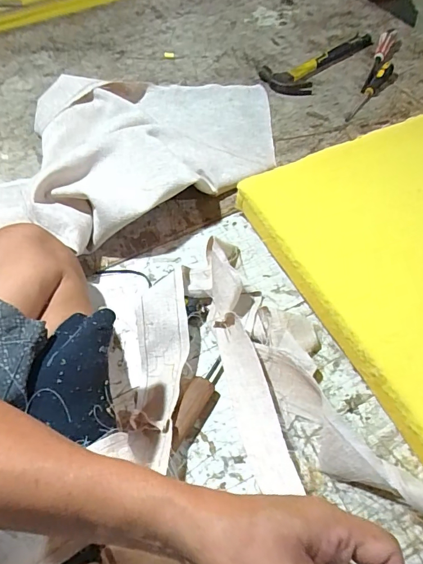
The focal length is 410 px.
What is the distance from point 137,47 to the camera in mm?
981

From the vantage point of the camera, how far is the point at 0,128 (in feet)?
2.745

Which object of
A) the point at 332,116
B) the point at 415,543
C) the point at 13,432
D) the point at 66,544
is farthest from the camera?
the point at 332,116

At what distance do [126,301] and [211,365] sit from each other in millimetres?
172

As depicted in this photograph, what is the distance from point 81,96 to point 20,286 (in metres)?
0.487

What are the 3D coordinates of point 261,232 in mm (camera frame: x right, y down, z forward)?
(77, -75, 621)

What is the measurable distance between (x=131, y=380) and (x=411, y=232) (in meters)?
0.434

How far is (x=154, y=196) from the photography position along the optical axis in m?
0.616

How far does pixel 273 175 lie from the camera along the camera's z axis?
640 millimetres

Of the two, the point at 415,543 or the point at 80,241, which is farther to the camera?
the point at 80,241

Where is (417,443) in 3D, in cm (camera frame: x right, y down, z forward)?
(22.8, 17.9, 44.9)

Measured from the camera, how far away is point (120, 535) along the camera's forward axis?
266mm

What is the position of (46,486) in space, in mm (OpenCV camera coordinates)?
(-110, 136, 270)

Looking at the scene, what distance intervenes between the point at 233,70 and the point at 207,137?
8.86 inches

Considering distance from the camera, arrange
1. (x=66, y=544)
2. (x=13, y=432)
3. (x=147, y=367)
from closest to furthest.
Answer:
1. (x=13, y=432)
2. (x=66, y=544)
3. (x=147, y=367)

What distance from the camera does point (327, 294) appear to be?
0.522 metres

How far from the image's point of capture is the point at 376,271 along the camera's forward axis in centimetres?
53.0

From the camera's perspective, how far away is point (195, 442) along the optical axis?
19.46 inches

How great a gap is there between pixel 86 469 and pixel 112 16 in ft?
3.787

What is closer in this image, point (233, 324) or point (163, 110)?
point (233, 324)

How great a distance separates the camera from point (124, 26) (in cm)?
101.7

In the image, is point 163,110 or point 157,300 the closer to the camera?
point 157,300

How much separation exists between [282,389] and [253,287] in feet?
0.522
